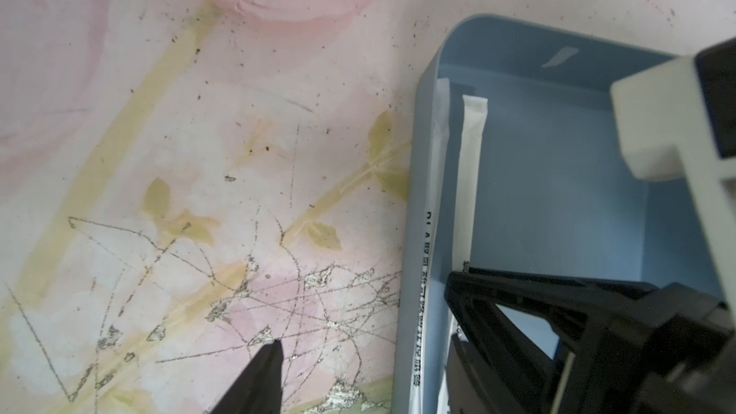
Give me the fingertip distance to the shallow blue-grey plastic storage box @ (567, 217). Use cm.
16cm
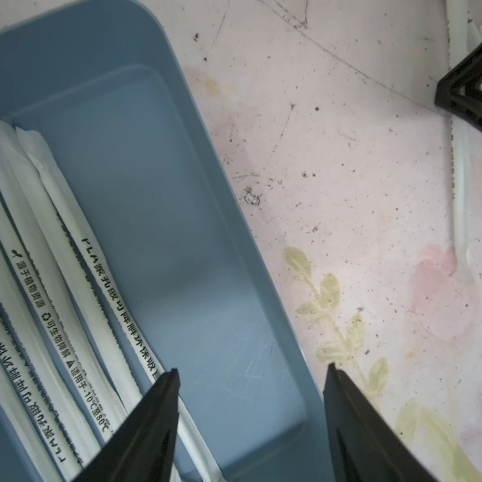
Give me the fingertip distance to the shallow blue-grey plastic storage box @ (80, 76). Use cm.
18cm
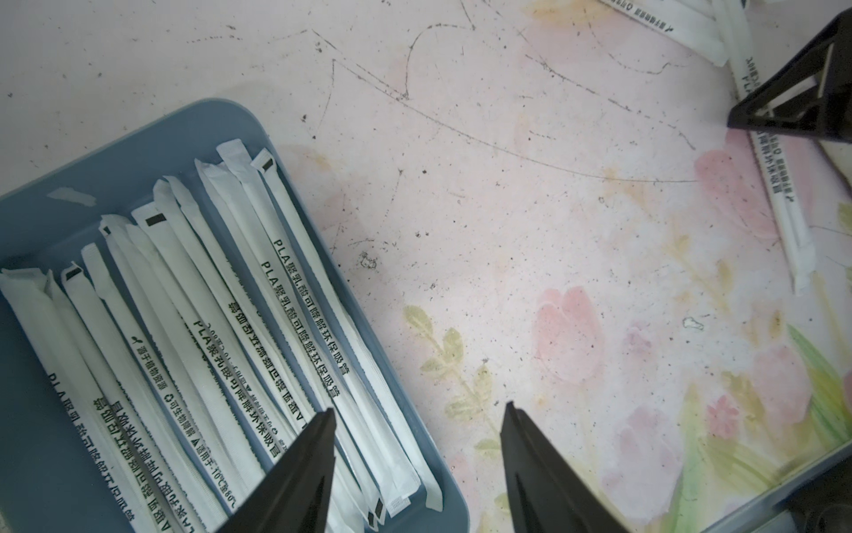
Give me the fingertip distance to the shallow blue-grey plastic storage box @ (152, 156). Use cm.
20cm
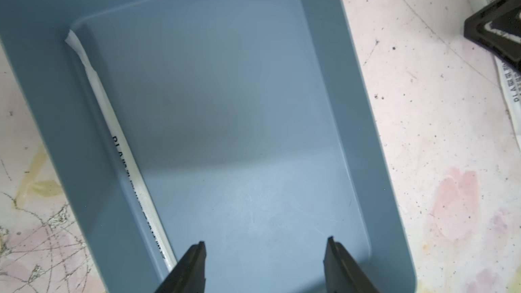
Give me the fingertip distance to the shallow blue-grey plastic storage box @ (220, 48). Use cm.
13cm
